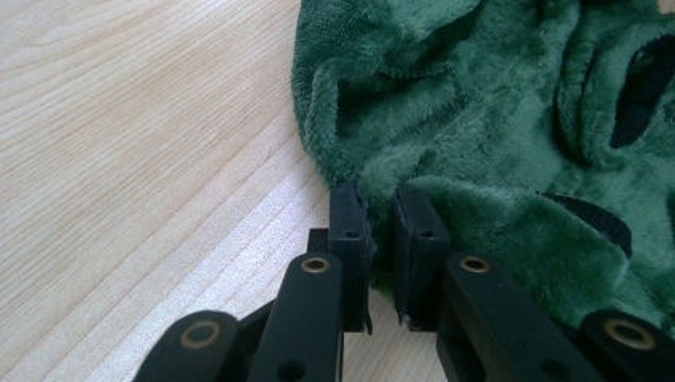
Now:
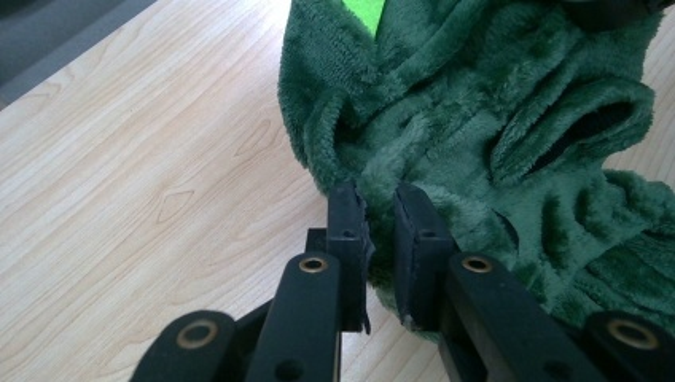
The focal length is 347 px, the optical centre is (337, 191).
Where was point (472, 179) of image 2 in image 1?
moved
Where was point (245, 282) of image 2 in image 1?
[42, 99]
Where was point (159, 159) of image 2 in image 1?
out of view
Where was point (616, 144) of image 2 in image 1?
out of view
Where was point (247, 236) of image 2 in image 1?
[51, 42]
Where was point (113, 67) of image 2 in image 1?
out of view
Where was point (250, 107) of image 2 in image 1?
out of view
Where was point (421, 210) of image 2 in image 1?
on the gripper
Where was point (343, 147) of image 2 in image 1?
moved
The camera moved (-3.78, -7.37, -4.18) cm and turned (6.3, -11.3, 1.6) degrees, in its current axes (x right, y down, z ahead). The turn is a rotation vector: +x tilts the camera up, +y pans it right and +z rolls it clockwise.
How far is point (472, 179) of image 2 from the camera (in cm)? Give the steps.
In image 1: it moved, so can't triangulate
Depth ≈ 11.5 cm
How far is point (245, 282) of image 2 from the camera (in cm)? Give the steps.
In image 1: (42, 99)
Lens distortion: small
Corrected for the turn = (42, 99) rotated by (-6.3, 11.3, -1.6) degrees = (147, 154)
Parallax in y = 154 − 282 = -128 px
Pixels from centre = 154 − 191 = -37 px
Depth = (focal length × move down − pixels from centre × move ahead) / parallax = (347 × (-7.37) − (-37) × (-4.18)) / (-128) = (-2557.39 − 154.66) / (-128) = -2712.05 / (-128) = 21.2 cm
